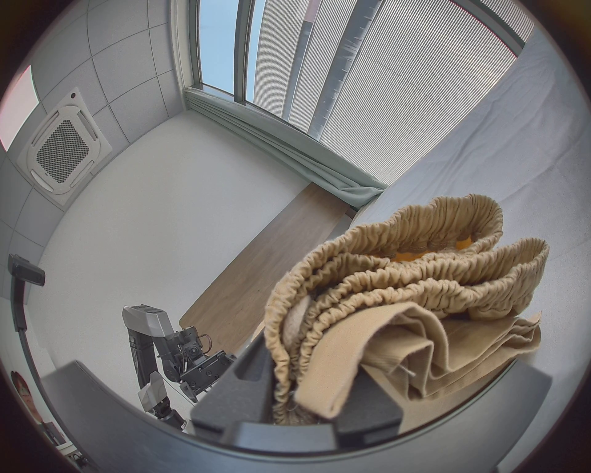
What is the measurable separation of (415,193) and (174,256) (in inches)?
54.94

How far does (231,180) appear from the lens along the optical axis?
1.244 meters

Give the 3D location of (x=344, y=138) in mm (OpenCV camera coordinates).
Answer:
(343, -688, 982)

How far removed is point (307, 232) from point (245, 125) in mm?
1125

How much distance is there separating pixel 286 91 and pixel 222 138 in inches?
32.35

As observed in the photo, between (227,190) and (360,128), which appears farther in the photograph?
(227,190)

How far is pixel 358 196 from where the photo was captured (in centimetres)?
108.4

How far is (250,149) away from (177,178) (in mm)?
727

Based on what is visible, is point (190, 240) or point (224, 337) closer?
point (224, 337)

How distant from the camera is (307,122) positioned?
3.478ft

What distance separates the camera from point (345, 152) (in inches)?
41.34

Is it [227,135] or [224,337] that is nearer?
[224,337]

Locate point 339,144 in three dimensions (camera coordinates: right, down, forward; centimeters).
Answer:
(32.4, -66.8, 103.5)

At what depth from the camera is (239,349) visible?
2.556 feet

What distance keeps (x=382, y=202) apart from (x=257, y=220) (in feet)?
2.765

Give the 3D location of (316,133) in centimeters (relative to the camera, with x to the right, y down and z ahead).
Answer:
(16.3, -78.5, 108.3)

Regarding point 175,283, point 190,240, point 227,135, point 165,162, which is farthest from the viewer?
point 227,135

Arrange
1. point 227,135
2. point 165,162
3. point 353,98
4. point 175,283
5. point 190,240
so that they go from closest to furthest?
point 353,98 < point 175,283 < point 190,240 < point 165,162 < point 227,135

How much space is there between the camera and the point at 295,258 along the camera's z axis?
1057mm

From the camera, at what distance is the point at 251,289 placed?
3.082ft

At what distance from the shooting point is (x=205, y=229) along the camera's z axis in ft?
3.467

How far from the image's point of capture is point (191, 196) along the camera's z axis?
112.8 centimetres

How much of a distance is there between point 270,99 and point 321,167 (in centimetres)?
76.3
